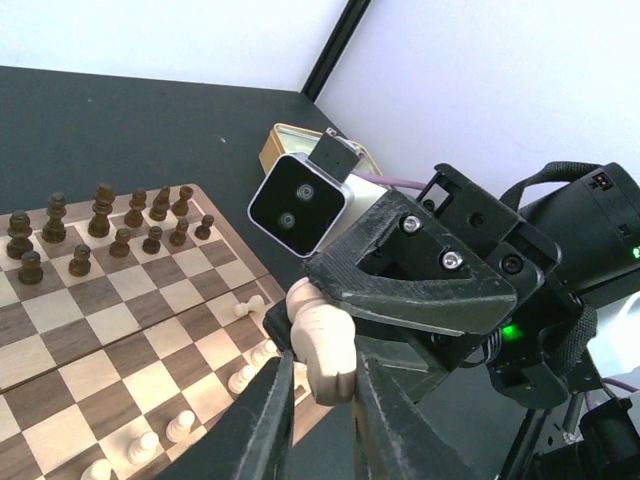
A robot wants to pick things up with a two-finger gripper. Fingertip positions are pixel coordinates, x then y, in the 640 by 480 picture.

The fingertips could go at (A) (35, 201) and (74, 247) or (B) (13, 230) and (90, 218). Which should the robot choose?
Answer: A

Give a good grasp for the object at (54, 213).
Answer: [[42, 206], [68, 242]]

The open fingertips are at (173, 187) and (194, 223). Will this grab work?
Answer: Yes

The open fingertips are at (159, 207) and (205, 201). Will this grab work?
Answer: No

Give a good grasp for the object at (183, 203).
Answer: [[174, 194], [186, 217]]

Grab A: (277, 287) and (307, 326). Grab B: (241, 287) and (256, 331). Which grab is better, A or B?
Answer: B

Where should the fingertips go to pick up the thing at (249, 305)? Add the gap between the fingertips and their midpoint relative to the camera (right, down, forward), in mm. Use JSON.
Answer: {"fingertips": [[240, 294], [255, 323]], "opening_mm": 33, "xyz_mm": [-70, 62, 370]}

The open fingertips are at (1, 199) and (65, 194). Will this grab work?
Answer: No

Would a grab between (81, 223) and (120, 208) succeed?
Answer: Yes

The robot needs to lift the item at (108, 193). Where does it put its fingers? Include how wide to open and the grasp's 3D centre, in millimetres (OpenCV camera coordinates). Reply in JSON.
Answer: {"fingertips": [[76, 216], [124, 212]], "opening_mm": 39, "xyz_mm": [-190, -24, 335]}

